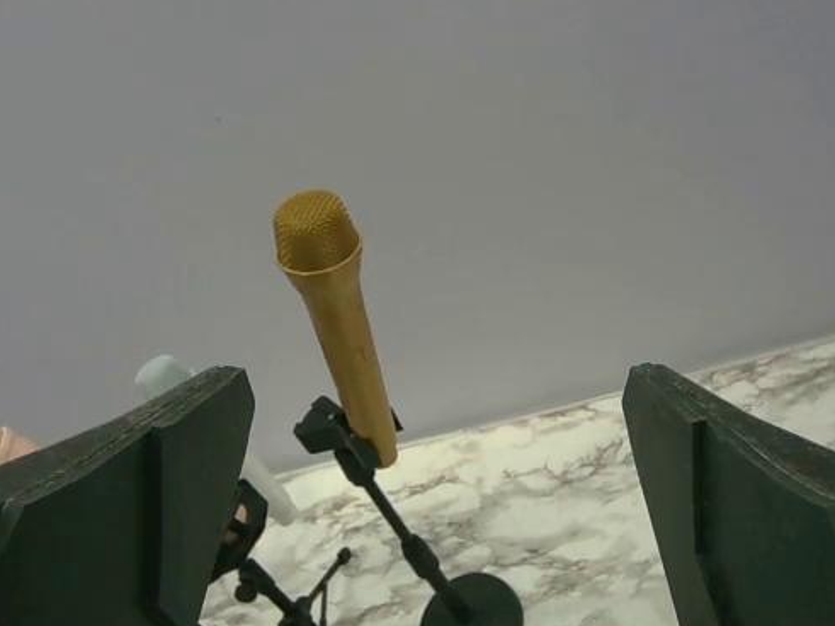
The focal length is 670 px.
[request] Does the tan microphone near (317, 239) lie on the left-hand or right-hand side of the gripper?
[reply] Left
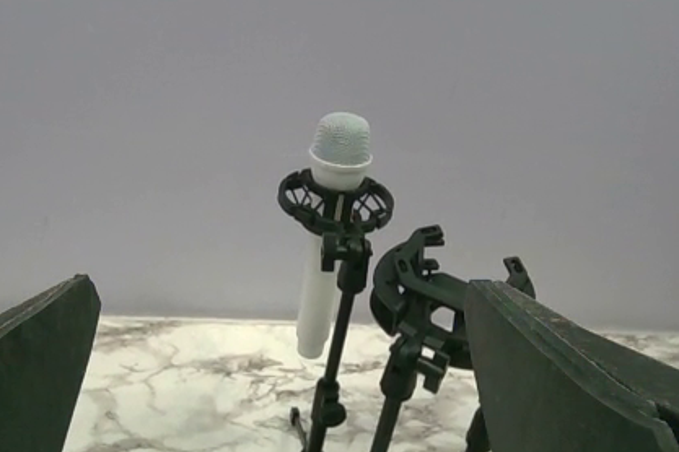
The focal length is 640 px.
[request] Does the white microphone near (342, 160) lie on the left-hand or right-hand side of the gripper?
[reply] Right
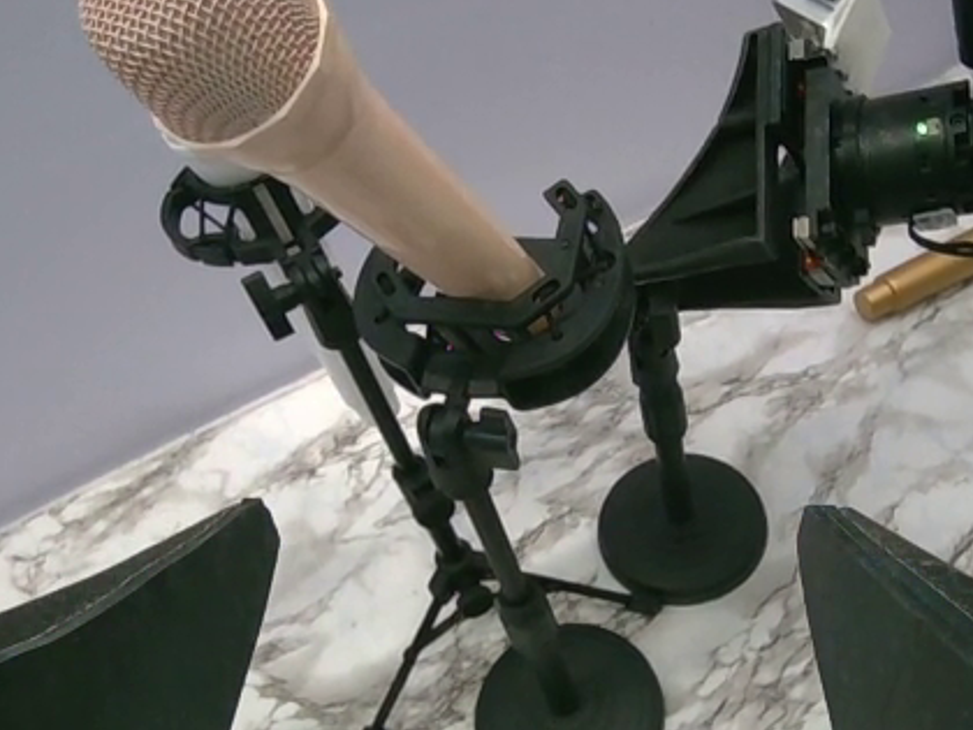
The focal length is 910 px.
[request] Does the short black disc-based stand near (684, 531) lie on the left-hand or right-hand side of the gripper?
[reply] Right
